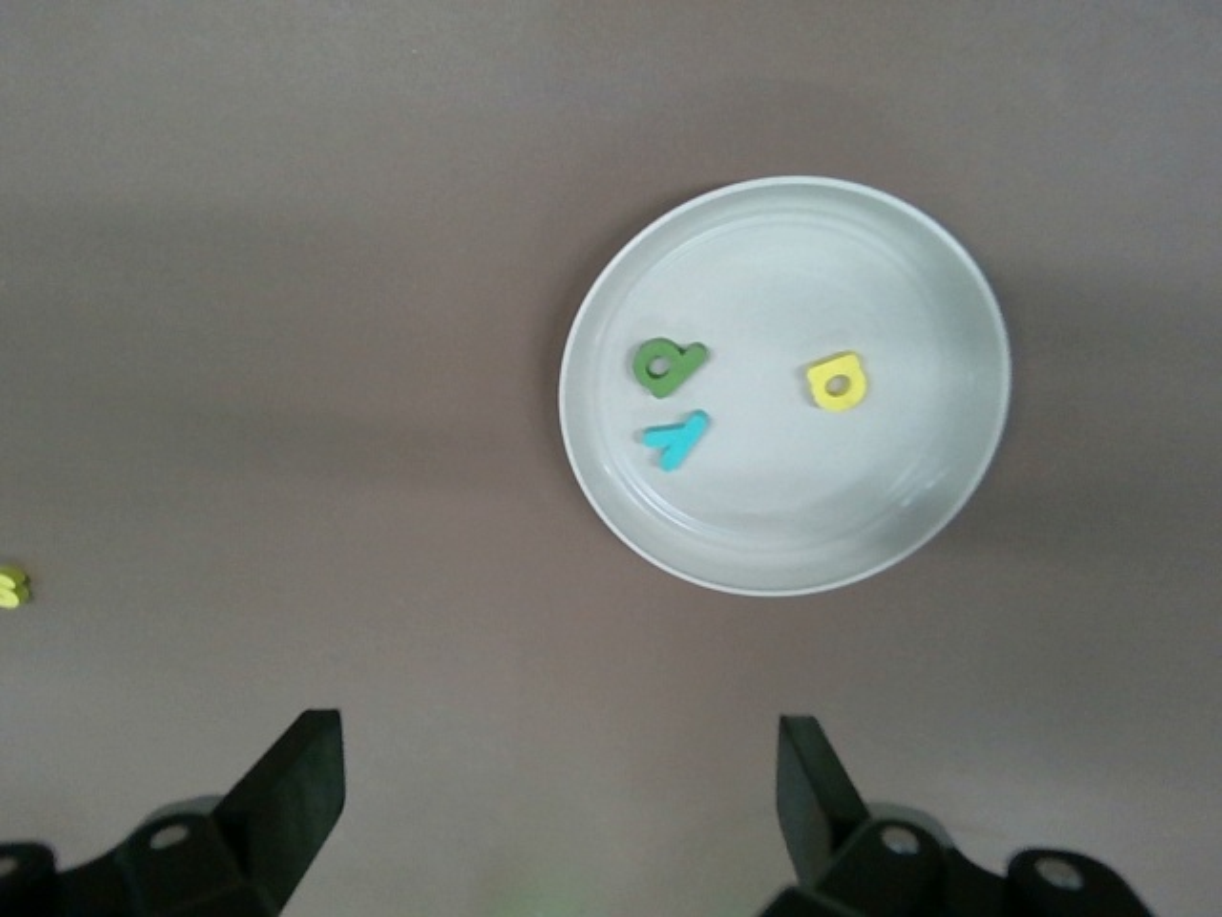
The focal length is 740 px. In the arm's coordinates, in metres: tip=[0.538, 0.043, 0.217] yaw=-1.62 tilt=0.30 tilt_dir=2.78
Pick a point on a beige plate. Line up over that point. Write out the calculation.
Beige plate: at (841, 505)
Where the gripper would land: (628, 414)
Gap right in the picture ≈ 0.106 m
Gap up in the picture ≈ -0.046 m
Picture right, in the arm's axes = (cos(yaw), sin(yaw)) = (cos(-1.62), sin(-1.62)) = (-0.049, -0.999)
Picture up, in the arm's axes = (-sin(yaw), cos(yaw)) = (0.999, -0.049)
Move = gap right · picture right + gap up · picture up = 0.106 · (-0.049, -0.999) + (-0.046) · (0.999, -0.049) = (-0.051, -0.104) m
New position = tip + move = (0.538, 0.043) + (-0.051, -0.104) = (0.487, -0.061) m
Distance to move = √((-0.051)² + (-0.104)²) = 0.116 m
Lined up before moving (within 0.02 m)? 0.116 ≥ 0.02, so no
